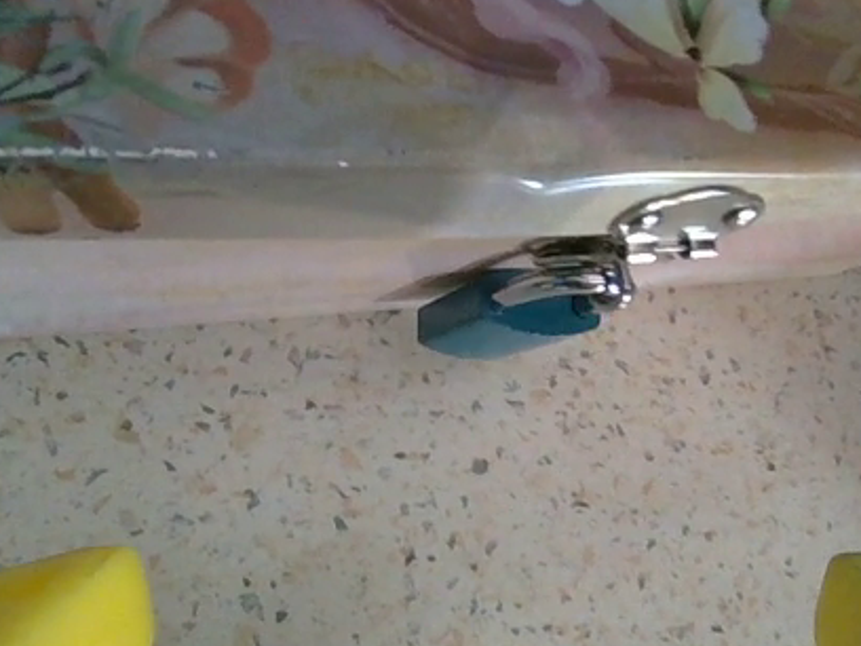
Are the gripper fingertips closer than 9 cm to the hasp near (x=682, y=224)? Format: JSON Answer: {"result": true}
lateral delta fingertips to the tiny padlock near (x=511, y=317)
Use centimetres. Format: JSON Count right as positive. Answer: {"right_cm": 0.5}
Estimate the camera's range to the tiny padlock near (x=511, y=317). Use centimetres. Format: JSON Answer: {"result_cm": 13.5}
